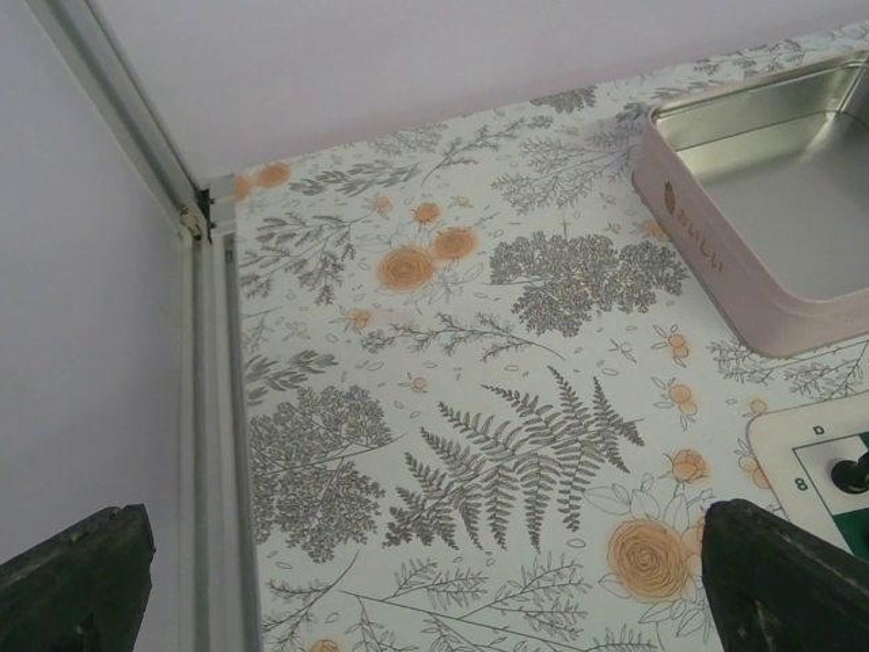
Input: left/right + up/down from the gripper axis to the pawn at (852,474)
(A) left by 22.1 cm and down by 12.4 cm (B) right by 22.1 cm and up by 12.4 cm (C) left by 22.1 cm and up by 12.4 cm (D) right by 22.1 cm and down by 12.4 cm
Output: D
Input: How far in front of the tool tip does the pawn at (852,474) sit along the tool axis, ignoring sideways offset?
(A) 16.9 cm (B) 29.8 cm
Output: A
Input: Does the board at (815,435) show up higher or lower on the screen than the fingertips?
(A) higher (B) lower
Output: A
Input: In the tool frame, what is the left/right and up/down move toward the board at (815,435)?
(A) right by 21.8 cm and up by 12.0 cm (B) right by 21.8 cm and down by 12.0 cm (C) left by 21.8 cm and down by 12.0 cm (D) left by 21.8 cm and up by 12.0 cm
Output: B
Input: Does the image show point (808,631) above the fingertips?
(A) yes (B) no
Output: B
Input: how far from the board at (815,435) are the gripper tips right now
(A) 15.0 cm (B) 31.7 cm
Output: B
